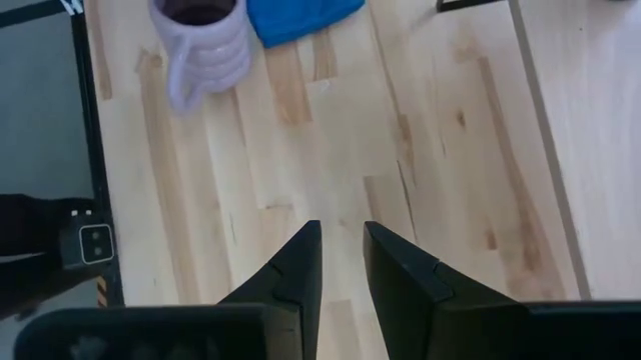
Moving left or right — which one takes the gripper toward the handle?
left
gripper needs to line up with the lavender mug — move left or right?
left
